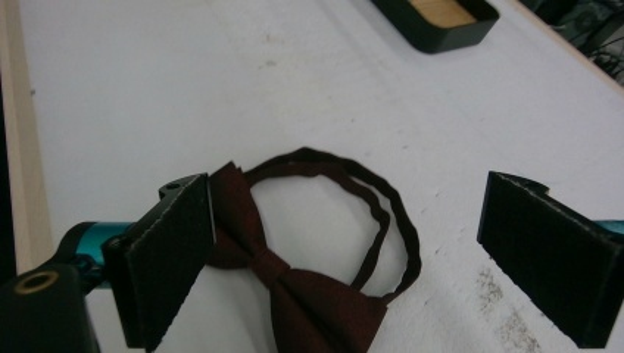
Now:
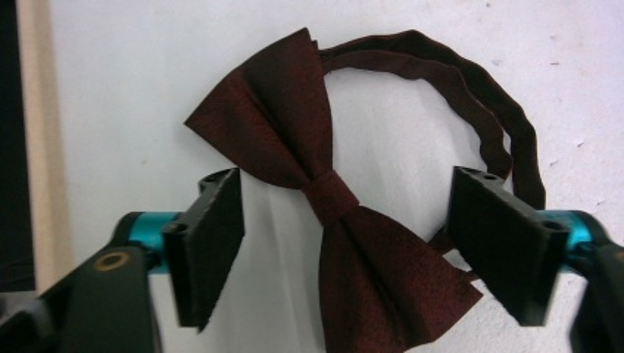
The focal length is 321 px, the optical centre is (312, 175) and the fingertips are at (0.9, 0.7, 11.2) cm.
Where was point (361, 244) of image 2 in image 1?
[298, 295]
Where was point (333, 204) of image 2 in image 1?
[270, 269]
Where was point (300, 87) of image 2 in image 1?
[235, 198]
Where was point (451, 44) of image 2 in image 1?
[333, 149]
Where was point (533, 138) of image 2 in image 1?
[399, 197]
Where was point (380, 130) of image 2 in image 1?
[298, 214]
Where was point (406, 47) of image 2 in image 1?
[303, 157]
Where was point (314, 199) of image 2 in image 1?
[257, 269]
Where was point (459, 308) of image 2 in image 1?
[375, 321]
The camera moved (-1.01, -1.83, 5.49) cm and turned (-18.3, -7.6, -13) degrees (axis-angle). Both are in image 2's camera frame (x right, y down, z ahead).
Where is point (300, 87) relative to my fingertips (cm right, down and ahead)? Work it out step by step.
Same point in image 1: (235, 198)
Lens distortion: small, but there's too little parallax to triangulate reliably
Estimated depth ≈ 10.7 cm
Right of the camera = (x - centre x) · depth / focal length = (300 - 312) · 10.7 / 321 = -0.4 cm
Down from the camera = (y - centre y) · depth / focal length = (87 - 175) · 10.7 / 321 = -2.9 cm
From the fingertips = (right, down, depth) - fingertips = (-0.4, -2.9, 10.7) - (0.9, 0.7, 11.2) = (-1.3, -3.6, -0.5) cm
Is that point where the fingertips would close? no
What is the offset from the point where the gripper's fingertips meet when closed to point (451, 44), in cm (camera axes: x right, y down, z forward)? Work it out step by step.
Same point in image 1: (333, 149)
Lens distortion: small
Without the rotation = (333, 149) rotated by (18.3, 7.6, 13) degrees = (398, 50)
Shift in x = 398 - 451 = -53 px
Pixels from centre = 398 - 312 = 86 px
Depth = (focal length · move right - pixels from centre · move ahead) / shift = (321 · (-1.01) - 86 · 5.49) / (-53) = (-324.21 - 472.14) / (-53) = -796.35 / (-53) = 15.0 cm
Right of the camera = (x - centre x) · depth / focal length = (451 - 312) · 15.0 / 321 = 6.5 cm
Down from the camera = (y - centre y) · depth / focal length = (44 - 175) · 15.0 / 321 = -6.1 cm
From the fingertips = (right, down, depth) - fingertips = (6.5, -6.1, 15.0) - (0.9, 0.7, 11.2) = (5.6, -6.8, 3.8) cm
Is that point where the fingertips would close? no
